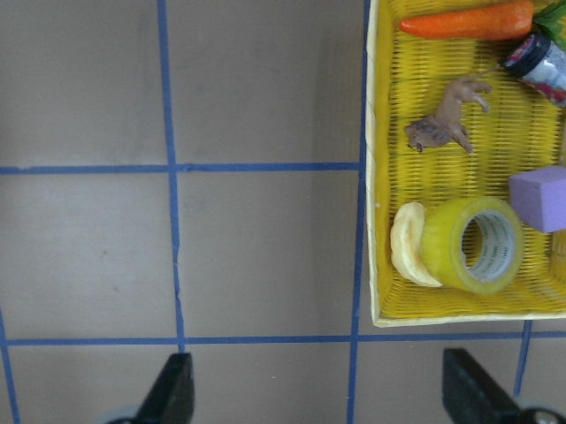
[request] Tell me how much farther the gripper must advance to line up with the brown toy animal located at (447,124).
[reply] 0.316 m
[request] Along the approach direction, how far must the gripper still advance to reach the carrot located at (464,20)?
[reply] 0.310 m
[request] Before grasping the small can located at (541,60), what lateral and vertical alignment move is needed?
[reply] 0.255 m to the right, 0.189 m up
[request] In gripper coordinates, how is the yellow basket located at (370,177) offset from the fingertips?
[reply] 0.078 m to the right, 0.067 m up, 0.290 m forward
[request] Is the brown toy animal located at (447,124) left or right of the gripper, and by how much?
[reply] 0.167 m to the right
[request] How much should the hand move in the plane perpendicular to the gripper's axis to point right at the purple block located at (541,196)?
[reply] 0.271 m to the right, 0.045 m up
[request] lateral offset of the carrot located at (464,20) from the end effector's fingertips.
[reply] 0.180 m to the right
